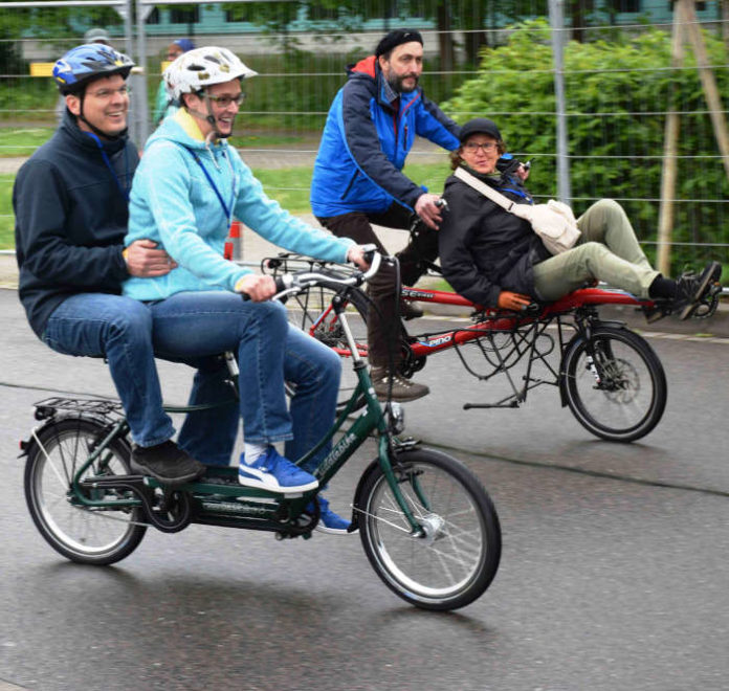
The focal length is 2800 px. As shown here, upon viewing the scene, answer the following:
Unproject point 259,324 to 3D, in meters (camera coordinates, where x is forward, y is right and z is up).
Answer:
(9.22, -0.35, 0.07)

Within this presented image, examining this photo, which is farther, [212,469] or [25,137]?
[25,137]

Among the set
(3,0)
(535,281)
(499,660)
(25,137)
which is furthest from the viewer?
(3,0)

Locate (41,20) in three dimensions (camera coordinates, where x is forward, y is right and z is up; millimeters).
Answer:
(23297, -2686, 2703)

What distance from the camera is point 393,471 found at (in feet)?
30.4

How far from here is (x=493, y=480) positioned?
12.4 metres

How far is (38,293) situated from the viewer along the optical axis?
980cm

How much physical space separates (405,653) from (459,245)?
16.5ft

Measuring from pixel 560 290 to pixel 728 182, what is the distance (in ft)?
16.3

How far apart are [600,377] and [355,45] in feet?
23.8

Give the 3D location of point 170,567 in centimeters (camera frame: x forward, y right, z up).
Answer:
(1041, -72, -83)

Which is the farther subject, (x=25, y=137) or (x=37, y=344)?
(x=25, y=137)

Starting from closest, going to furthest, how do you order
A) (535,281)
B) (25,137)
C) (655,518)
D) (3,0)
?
(655,518)
(535,281)
(25,137)
(3,0)

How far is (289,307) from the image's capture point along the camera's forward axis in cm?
1495

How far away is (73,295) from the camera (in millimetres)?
9727

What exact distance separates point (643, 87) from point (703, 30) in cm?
55

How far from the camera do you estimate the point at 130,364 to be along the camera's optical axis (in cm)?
938

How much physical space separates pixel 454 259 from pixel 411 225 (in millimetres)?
1251

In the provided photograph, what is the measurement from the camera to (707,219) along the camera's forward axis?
59.8 feet

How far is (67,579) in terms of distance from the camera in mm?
10258

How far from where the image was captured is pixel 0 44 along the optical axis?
23484mm

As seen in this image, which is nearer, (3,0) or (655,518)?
(655,518)

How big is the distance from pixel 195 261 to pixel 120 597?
1467mm
